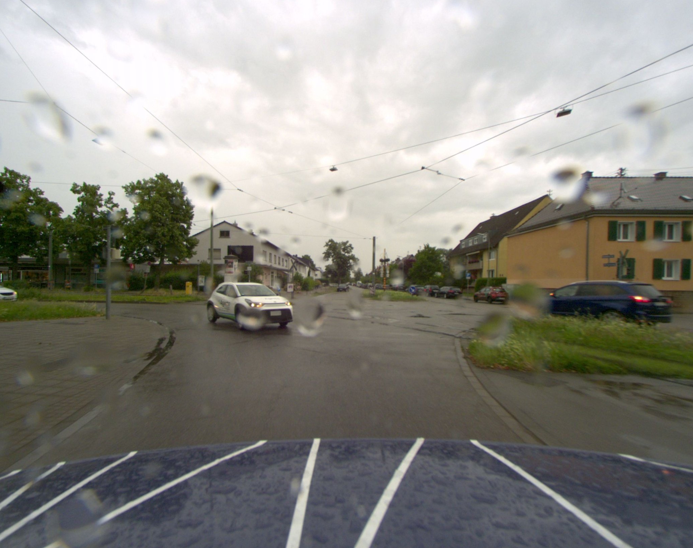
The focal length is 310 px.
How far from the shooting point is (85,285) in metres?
30.0

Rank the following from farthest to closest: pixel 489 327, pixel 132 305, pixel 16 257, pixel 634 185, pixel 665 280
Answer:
pixel 16 257
pixel 634 185
pixel 665 280
pixel 132 305
pixel 489 327

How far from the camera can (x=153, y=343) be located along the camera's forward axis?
7983 mm

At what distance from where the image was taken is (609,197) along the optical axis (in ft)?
85.8

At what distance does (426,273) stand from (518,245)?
28.5 m

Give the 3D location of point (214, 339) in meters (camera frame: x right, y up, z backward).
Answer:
(-3.88, -1.90, -8.48)

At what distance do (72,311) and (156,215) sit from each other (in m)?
18.7

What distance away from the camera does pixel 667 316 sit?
10.9 metres

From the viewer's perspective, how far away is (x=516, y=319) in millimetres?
10502

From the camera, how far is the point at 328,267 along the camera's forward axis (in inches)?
2898

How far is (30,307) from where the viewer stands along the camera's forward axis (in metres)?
12.0

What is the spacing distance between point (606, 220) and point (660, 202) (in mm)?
5725

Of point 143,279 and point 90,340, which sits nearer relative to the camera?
point 90,340

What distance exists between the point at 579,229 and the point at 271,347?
1054 inches

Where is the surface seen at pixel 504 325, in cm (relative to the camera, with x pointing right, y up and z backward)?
(496, -166, -1029)

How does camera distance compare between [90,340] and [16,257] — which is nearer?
[90,340]

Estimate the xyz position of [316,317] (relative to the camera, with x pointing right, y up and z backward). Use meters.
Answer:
(-1.39, -1.95, -13.46)

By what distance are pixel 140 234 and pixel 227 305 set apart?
25.6m

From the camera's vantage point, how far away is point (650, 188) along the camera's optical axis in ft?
91.6

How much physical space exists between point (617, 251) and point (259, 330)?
1038 inches

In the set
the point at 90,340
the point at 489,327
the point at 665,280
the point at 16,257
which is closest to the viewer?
the point at 90,340

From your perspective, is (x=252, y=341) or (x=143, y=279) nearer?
(x=252, y=341)

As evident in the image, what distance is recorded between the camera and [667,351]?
7.39 m
